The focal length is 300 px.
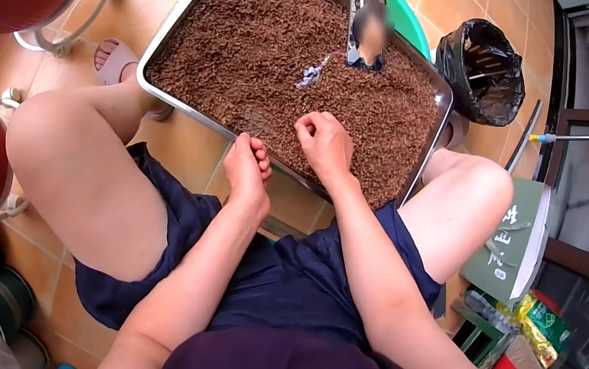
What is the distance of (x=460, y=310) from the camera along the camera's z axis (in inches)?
37.37

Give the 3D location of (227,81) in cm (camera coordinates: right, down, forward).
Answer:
(-11.9, -19.0, 51.2)

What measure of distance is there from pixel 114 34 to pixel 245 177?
0.570m

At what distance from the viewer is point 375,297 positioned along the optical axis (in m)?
0.367

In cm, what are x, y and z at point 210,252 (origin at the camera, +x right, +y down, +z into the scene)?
(-10.3, 8.5, 35.0)

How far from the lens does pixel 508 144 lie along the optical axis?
3.226 feet

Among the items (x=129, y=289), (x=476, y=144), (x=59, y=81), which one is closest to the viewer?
(x=129, y=289)

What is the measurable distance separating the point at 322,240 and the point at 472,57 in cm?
72.2

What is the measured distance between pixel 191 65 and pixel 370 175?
0.407 m

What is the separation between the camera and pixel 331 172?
45.6cm

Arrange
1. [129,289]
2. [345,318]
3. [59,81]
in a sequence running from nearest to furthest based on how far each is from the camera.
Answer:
[129,289] → [345,318] → [59,81]

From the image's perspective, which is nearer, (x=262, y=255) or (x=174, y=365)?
(x=174, y=365)

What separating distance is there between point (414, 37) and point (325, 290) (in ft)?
1.950

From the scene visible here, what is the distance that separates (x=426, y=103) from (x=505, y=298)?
694 millimetres

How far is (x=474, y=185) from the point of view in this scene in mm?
391

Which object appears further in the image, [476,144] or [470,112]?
[476,144]

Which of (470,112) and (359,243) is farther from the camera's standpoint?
(470,112)

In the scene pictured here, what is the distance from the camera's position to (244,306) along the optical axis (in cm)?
34.8

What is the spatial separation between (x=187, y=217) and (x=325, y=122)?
26.5 centimetres

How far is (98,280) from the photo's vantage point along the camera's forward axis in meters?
0.282

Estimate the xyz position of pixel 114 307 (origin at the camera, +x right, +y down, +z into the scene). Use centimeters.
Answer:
(-21.0, 14.9, 28.4)

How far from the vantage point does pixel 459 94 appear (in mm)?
596

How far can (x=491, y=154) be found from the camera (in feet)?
3.126
